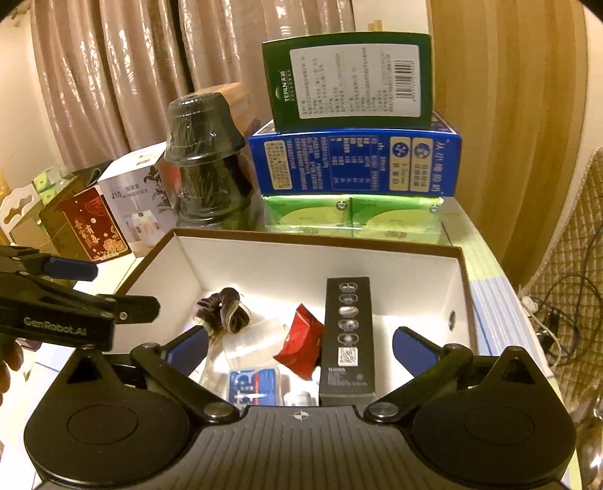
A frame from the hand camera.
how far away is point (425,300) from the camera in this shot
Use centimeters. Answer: 29.2
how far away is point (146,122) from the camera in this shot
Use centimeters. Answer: 118.8
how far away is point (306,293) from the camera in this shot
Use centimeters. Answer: 33.9
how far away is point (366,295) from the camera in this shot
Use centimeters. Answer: 26.3
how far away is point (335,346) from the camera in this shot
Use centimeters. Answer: 22.6
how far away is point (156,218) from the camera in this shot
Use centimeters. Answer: 43.6
